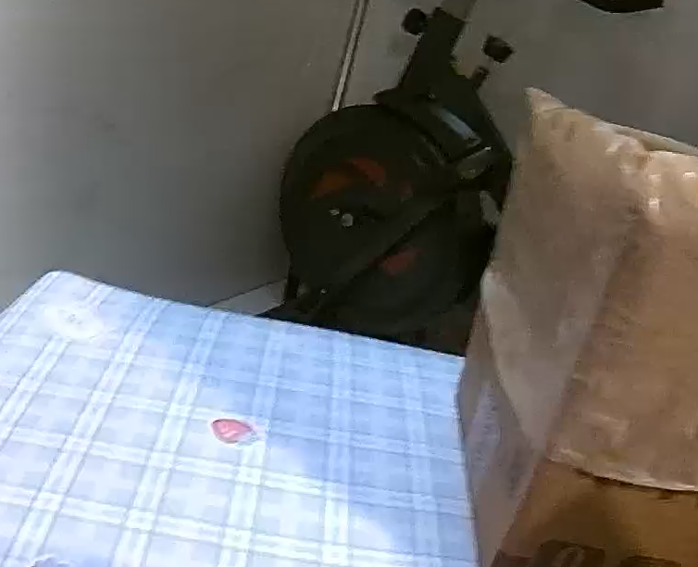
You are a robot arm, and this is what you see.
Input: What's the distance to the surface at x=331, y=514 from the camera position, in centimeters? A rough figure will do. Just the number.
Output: 36
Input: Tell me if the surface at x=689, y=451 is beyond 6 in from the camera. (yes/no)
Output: Yes
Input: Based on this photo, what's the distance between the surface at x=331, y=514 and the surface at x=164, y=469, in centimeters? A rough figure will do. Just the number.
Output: 10
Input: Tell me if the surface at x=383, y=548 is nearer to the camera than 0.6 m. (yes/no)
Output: Yes
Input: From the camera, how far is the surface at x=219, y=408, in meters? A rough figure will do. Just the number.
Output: 0.43
